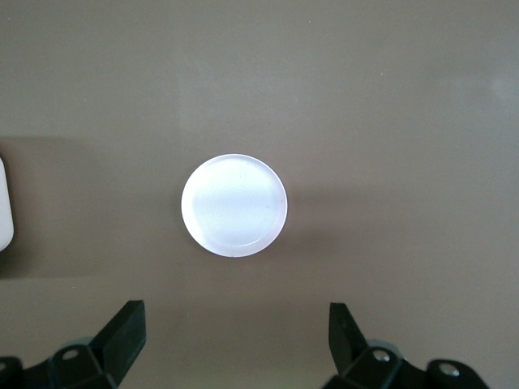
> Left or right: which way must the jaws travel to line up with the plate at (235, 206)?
Left
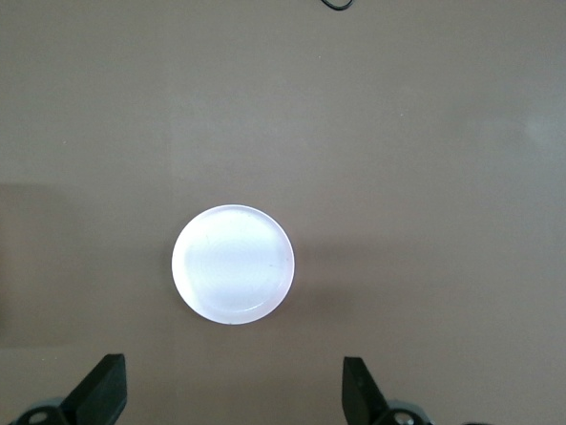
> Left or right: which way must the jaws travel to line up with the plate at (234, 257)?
Left
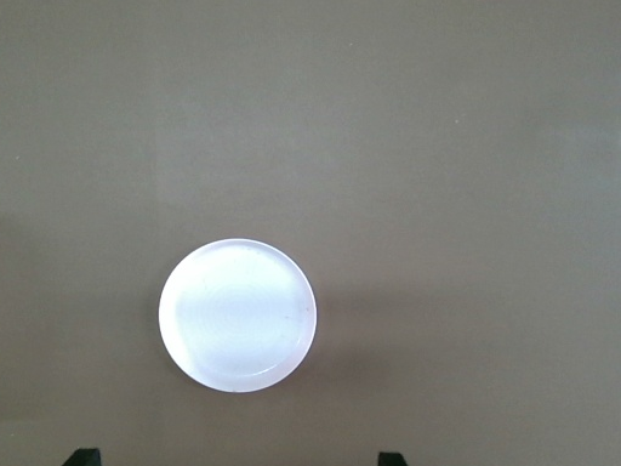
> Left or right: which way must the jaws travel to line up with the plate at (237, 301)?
Left
